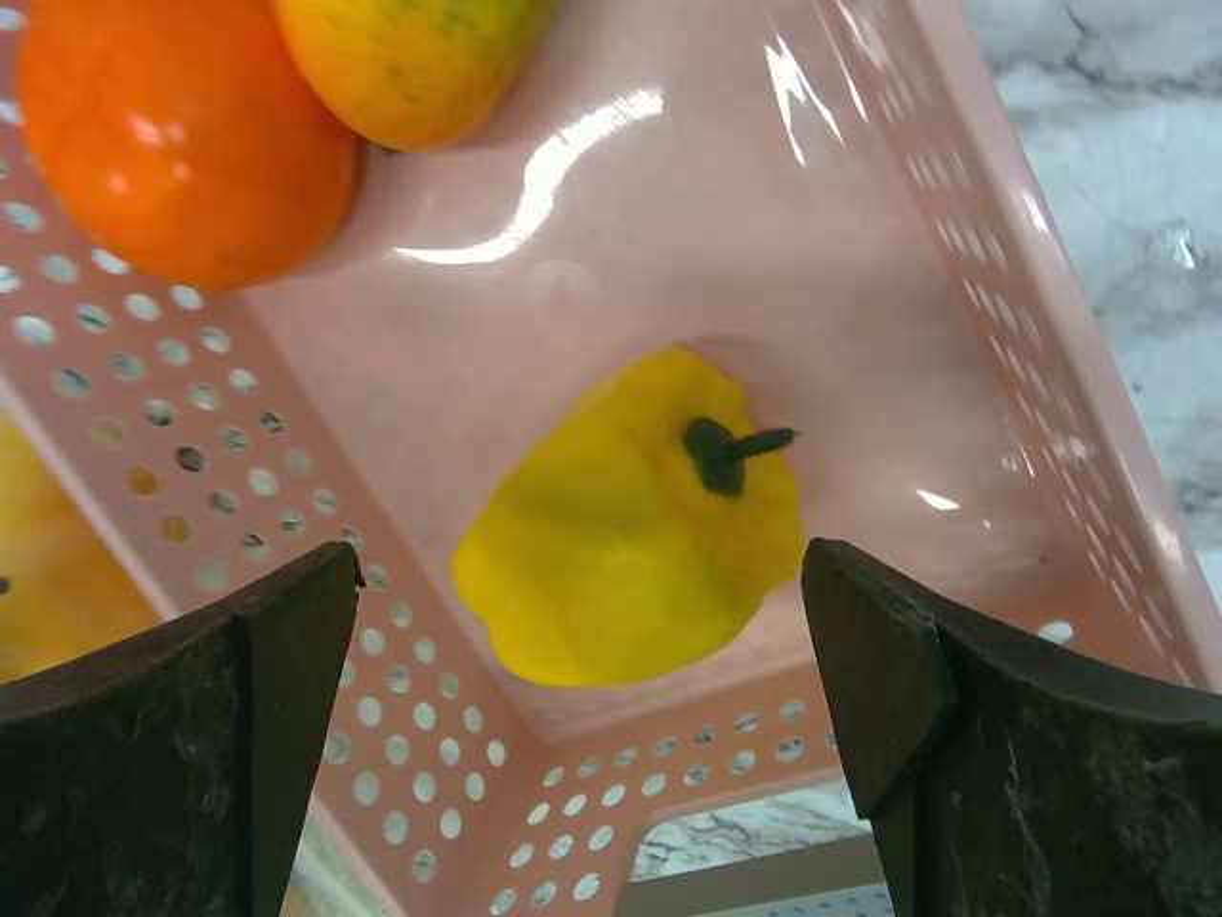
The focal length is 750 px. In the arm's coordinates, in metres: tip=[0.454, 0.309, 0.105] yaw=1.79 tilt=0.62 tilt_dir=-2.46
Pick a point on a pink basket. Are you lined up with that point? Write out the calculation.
Pink basket: at (787, 190)
Spot straight below the gripper: (611, 514)
Offset right in the image: about 0.029 m
Offset up in the image: about 0.068 m
Image right, in the arm's axes = (cos(yaw), sin(yaw)) = (cos(1.79), sin(1.79)) = (-0.217, 0.976)
Image up, in the arm's axes = (-sin(yaw), cos(yaw)) = (-0.976, -0.217)
Move = offset right * image right + offset up * image up = 0.029 * (-0.217, 0.976) + 0.068 * (-0.976, -0.217) = (-0.073, 0.014) m
Target = tip + move = (0.454, 0.309) + (-0.073, 0.014) = (0.381, 0.323) m
Distance to move = sqrt((-0.073)^2 + 0.014^2) = 0.074 m
Lined up (within 0.02 m)? 0.074 >= 0.02, so no
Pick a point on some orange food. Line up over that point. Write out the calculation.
Orange food: at (180, 134)
Spot straight below the gripper: (611, 514)
Offset right in the image: about -0.102 m
Offset up in the image: about 0.081 m
Image right, in the arm's axes = (cos(yaw), sin(yaw)) = (cos(1.79), sin(1.79)) = (-0.217, 0.976)
Image up, in the arm's axes = (-sin(yaw), cos(yaw)) = (-0.976, -0.217)
Move = offset right * image right + offset up * image up = -0.102 * (-0.217, 0.976) + 0.081 * (-0.976, -0.217) = (-0.057, -0.117) m
Target = tip + move = (0.454, 0.309) + (-0.057, -0.117) = (0.397, 0.192) m
Distance to move = sqrt((-0.057)^2 + (-0.117)^2) = 0.130 m
Lined up before moving (within 0.02 m)? 0.130 >= 0.02, so no
